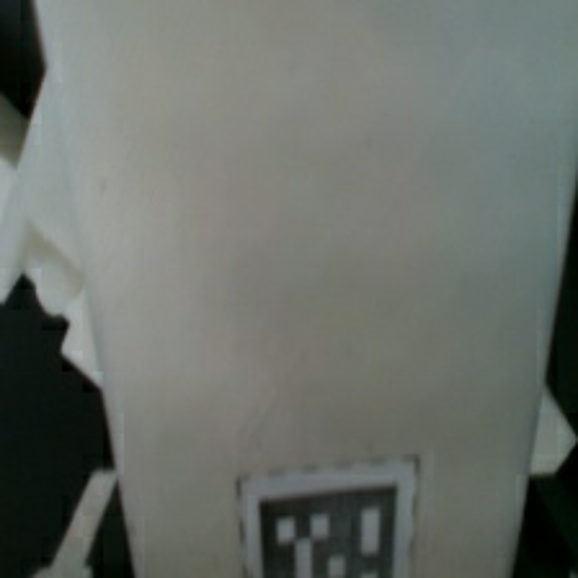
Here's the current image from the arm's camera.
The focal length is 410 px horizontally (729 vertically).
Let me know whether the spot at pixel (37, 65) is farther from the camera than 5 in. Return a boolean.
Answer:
true
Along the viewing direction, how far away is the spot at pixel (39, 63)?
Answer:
19 cm
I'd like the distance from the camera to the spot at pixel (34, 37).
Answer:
19 cm
